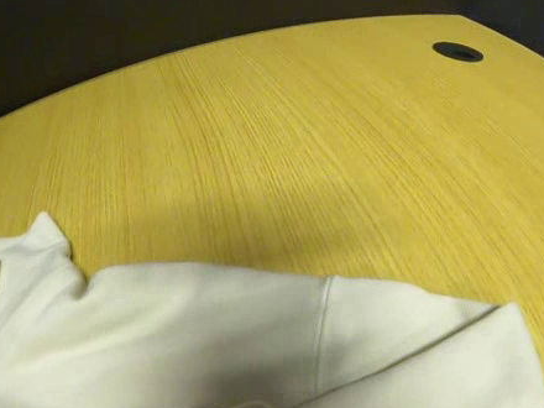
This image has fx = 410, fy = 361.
Prompt: Guess how far the garment at (x=177, y=340) is from the lens. A rough figure will do.
Response: 0.17 m

Prompt: If I'm looking through this camera, how far away is the spot at pixel (x=53, y=283)? A rough figure will do.
Response: 0.19 m

Prompt: Estimate how far the table at (x=424, y=166) lies from the garment at (x=177, y=340) in the physical scene. A rough figure will do.
Response: 0.19 m

Prompt: I need to know: is the table at (x=424, y=166) over 0.5 m from the camera?
Response: nope

Prompt: i need the depth for the spot at pixel (x=271, y=231)
A rough figure will do.
Response: 0.22 m

Prompt: Depth of the spot at pixel (x=123, y=158) from the viewer? A rough figure will do.
Response: 0.29 m

Prompt: How far back from the lens is the spot at pixel (x=265, y=129)? A rough figure will do.
Response: 0.29 m

